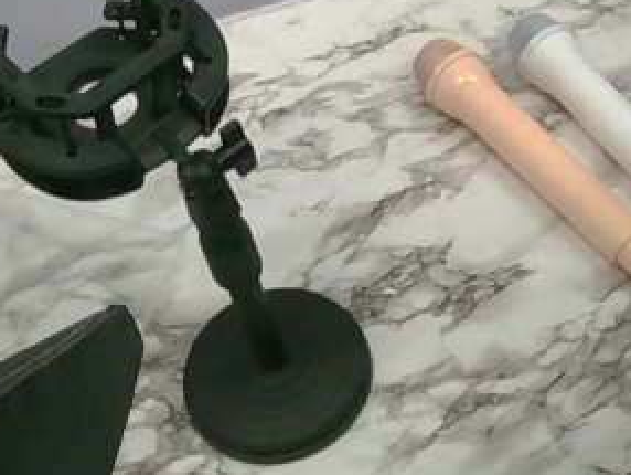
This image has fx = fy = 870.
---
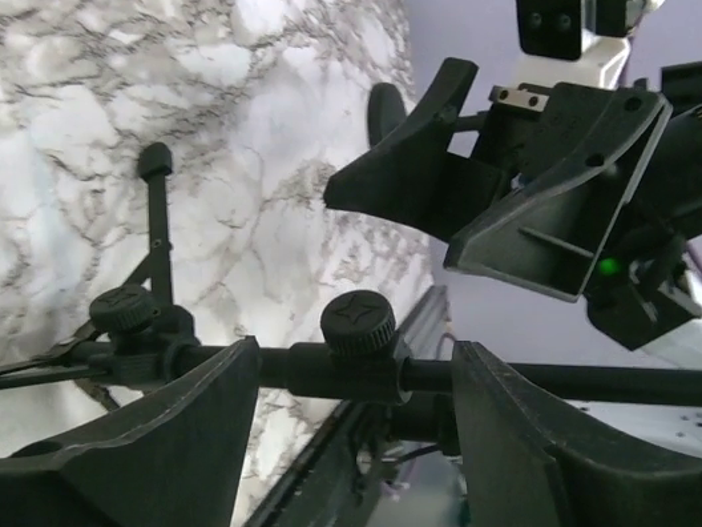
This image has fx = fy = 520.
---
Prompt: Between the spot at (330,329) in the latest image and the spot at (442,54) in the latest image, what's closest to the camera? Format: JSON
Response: {"value": "spot at (330,329) in the latest image"}

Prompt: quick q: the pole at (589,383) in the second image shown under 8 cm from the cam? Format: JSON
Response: {"value": false}

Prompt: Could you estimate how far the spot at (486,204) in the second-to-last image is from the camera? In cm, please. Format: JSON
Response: {"value_cm": 57.2}

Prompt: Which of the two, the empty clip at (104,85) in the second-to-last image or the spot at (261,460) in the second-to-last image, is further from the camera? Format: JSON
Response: {"value": "spot at (261,460) in the second-to-last image"}

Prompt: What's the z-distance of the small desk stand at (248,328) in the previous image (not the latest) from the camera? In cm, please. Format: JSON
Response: {"value_cm": 46.9}

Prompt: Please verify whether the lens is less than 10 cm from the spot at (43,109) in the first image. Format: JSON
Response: {"value": false}

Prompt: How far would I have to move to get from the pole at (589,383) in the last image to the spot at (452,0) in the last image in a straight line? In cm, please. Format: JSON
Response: {"value_cm": 70.4}

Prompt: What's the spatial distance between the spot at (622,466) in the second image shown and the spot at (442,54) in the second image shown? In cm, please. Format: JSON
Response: {"value_cm": 75.6}

